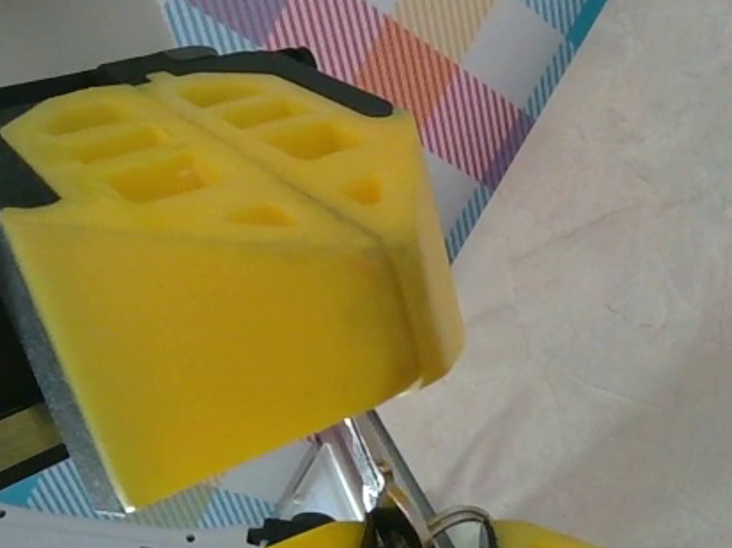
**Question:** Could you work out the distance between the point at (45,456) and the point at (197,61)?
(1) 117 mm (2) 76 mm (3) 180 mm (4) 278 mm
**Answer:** 2

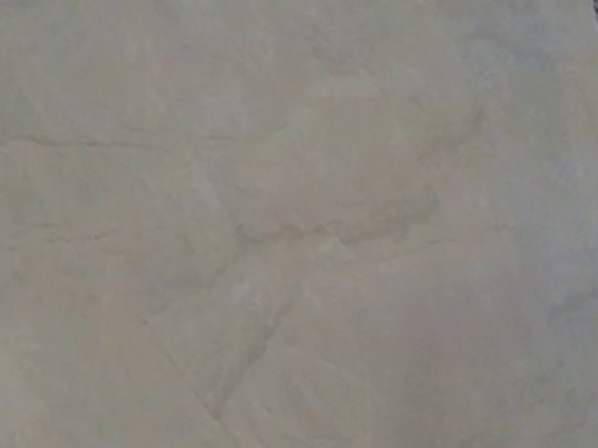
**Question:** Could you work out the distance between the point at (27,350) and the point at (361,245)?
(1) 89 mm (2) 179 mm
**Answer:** 2

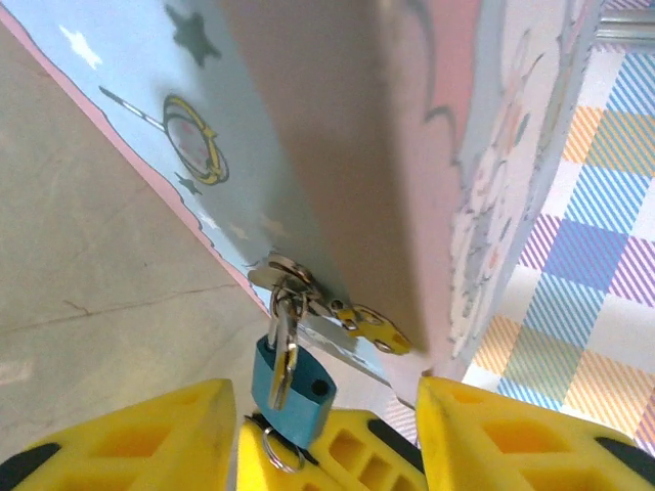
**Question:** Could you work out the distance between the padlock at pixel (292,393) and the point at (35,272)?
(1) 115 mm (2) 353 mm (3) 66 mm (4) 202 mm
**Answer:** 3

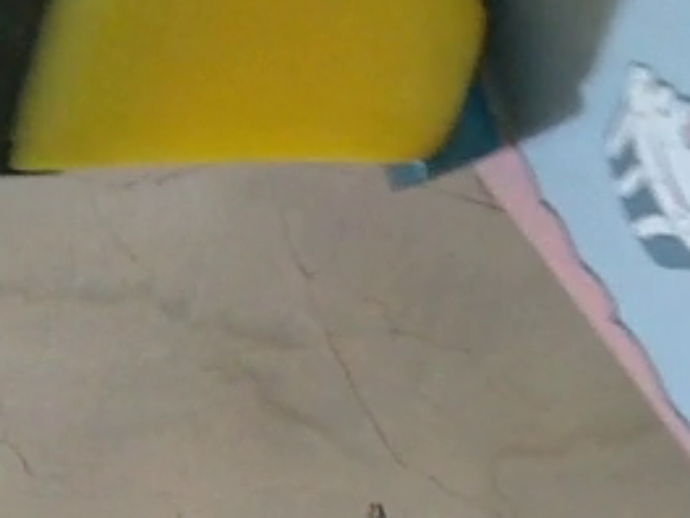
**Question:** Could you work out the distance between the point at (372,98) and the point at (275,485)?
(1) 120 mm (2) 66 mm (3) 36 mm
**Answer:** 1

